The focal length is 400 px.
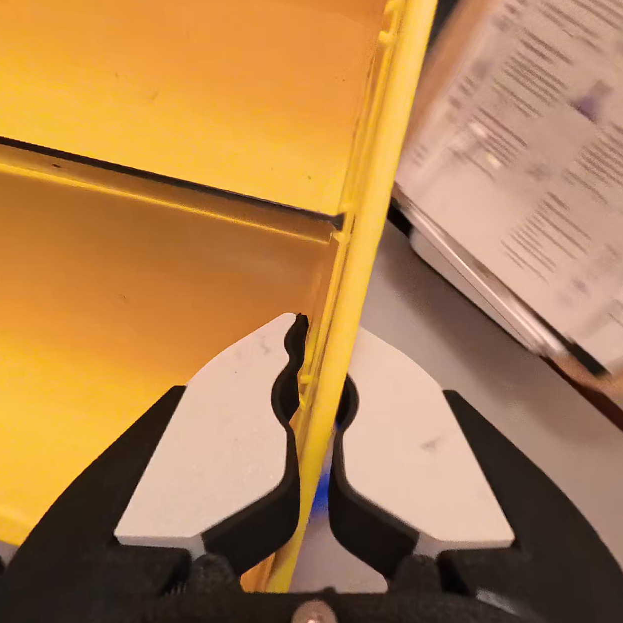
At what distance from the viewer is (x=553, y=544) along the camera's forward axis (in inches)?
2.35

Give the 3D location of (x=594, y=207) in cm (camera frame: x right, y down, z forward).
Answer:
(22.4, -8.0, 32.7)

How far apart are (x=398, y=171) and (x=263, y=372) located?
1.255 feet

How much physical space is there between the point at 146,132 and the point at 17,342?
12.2cm

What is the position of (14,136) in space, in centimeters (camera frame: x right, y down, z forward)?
(-13.7, -7.9, 19.4)

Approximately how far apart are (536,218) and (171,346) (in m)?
0.324

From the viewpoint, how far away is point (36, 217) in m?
0.197

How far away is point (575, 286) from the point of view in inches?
13.71

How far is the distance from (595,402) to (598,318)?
0.543 ft

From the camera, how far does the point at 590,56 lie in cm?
30.6

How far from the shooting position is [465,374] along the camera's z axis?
46.4 cm

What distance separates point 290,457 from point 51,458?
0.171 meters

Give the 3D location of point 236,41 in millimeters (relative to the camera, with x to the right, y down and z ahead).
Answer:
(-32, -112, 181)

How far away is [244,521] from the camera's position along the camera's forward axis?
6.4 centimetres

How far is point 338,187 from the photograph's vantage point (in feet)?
0.592

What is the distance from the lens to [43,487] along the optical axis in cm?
17.0

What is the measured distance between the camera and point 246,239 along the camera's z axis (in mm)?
188
